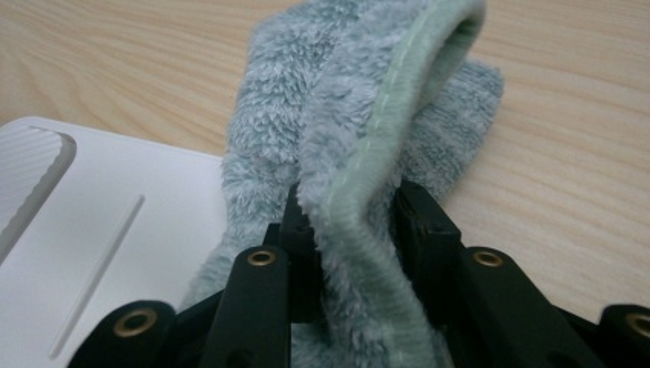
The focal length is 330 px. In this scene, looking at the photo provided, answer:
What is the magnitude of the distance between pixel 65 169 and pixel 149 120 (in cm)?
4.4

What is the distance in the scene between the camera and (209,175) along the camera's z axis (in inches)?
5.53

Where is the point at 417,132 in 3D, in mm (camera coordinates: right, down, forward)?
(30, -16, 107)

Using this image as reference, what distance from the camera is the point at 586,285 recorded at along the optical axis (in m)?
0.104

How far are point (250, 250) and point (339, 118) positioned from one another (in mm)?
37

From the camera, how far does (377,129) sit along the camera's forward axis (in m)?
0.075

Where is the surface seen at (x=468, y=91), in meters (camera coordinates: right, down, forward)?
(0.050, -0.032, 0.115)

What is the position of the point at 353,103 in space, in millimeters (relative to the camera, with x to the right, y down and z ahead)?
(7, -19, 79)

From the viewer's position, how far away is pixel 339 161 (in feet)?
0.250

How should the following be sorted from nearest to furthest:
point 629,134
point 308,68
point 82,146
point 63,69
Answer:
point 308,68 < point 629,134 < point 82,146 < point 63,69

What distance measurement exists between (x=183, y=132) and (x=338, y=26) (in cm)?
9.2

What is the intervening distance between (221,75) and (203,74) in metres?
0.011

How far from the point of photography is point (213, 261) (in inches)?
3.76

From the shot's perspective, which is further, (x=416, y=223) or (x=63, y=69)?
(x=63, y=69)

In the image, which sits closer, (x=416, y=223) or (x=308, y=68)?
(x=416, y=223)

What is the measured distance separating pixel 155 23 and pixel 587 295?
243 mm

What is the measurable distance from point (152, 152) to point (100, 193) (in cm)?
2.8

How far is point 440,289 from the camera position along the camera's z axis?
7.5 cm

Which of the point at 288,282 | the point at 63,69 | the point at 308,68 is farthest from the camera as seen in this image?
the point at 63,69

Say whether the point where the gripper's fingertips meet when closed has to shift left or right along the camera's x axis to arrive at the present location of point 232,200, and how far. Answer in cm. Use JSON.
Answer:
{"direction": "left", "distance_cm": 3.8}

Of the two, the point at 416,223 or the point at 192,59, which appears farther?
the point at 192,59

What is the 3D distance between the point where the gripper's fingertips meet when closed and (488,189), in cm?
5.3

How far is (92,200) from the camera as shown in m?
0.142

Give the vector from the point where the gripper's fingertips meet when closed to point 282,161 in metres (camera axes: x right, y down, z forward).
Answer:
(-0.021, -0.013, -0.012)

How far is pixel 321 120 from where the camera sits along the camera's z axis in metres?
0.083

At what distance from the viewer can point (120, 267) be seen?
0.415 feet

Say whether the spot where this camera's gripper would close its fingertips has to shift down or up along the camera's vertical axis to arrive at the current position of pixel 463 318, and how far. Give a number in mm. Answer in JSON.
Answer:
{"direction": "down", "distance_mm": 19}
